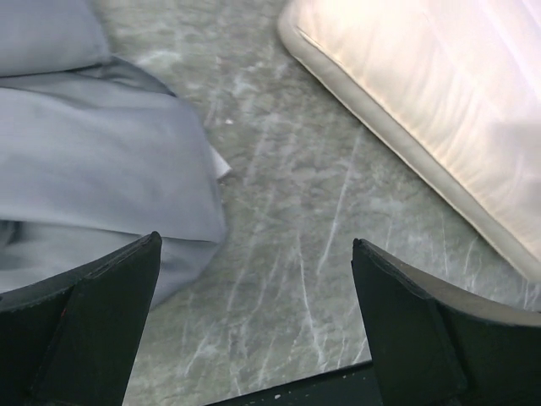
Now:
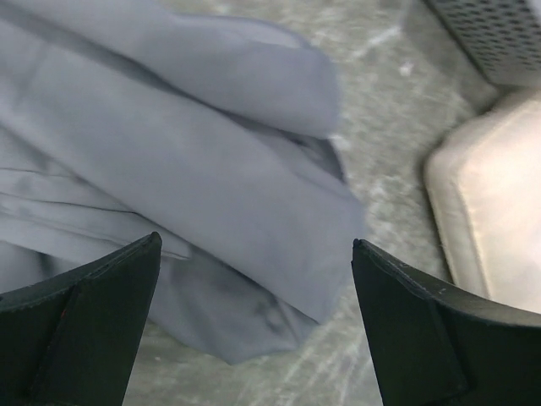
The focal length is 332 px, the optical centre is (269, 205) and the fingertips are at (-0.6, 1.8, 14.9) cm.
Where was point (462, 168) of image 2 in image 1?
[301, 17]
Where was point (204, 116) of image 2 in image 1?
out of view
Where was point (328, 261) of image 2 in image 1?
[182, 178]
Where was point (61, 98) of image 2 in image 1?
out of view
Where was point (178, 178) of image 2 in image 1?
out of view
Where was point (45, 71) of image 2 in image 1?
out of view
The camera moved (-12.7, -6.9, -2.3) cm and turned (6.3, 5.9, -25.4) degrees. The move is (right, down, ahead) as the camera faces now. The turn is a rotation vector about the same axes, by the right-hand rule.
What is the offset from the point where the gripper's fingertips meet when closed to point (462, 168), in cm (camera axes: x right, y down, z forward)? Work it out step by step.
In image 1: (301, 17)
Lens distortion: small
With the camera's turn undone = (301, 17) rotated by (-6.3, -5.9, 25.4) degrees = (332, 86)
Parallax in x = 332 - 462 = -130 px
Pixels from centre = 332 - 269 = 63 px
Depth = (focal length * move right - pixels from centre * move ahead) / parallax = (332 * (-12.7) - 63 * (-2.3)) / (-130) = (-4216.4 - (-144.9)) / (-130) = -4071.5 / (-130) = 31.3 cm
Right of the camera ~ 18.4 cm
Down from the camera ~ -3.5 cm
From the fingertips = (right, down, depth) - fingertips = (18.4, -3.5, 31.3) - (-0.6, 1.8, 14.9) = (19.0, -5.3, 16.4) cm
Between the fingers? no
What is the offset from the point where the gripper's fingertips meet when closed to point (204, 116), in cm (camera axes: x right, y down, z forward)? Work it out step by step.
In image 1: out of view, so can't triangulate
Depth ~ 19.3 cm
Right of the camera = (x - centre x) * depth / focal length = (204 - 269) * 19.3 / 332 = -3.8 cm
Down from the camera = (y - centre y) * depth / focal length = (116 - 205) * 19.3 / 332 = -5.2 cm
From the fingertips = (right, down, depth) - fingertips = (-3.8, -5.2, 19.3) - (-0.6, 1.8, 14.9) = (-3.2, -7.0, 4.4) cm
Between the fingers? no
